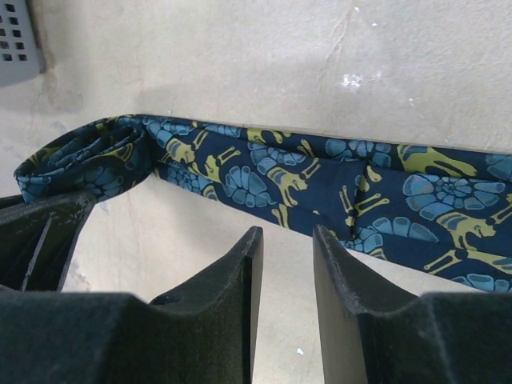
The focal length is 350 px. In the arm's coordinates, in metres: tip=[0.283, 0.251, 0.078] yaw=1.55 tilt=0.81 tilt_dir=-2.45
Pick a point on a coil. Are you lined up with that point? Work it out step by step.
Coil: pixel (82, 156)
Spot straight below the gripper: (340, 202)
Error right in the picture: about -0.168 m
Error up in the picture: about 0.017 m
Picture right, in the arm's axes = (cos(yaw), sin(yaw)) = (cos(1.55), sin(1.55)) = (0.021, 1.000)
Picture up, in the arm's axes = (-sin(yaw), cos(yaw)) = (-1.000, 0.021)
Move = error right * picture right + error up * picture up = -0.168 * (0.021, 1.000) + 0.017 * (-1.000, 0.021) = (-0.021, -0.168) m
Target = tip + move = (0.283, 0.251) + (-0.021, -0.168) = (0.262, 0.083) m
Length of the move = sqrt((-0.021)^2 + (-0.168)^2) = 0.169 m
Lined up (within 0.02 m)? 0.169 >= 0.02, so no
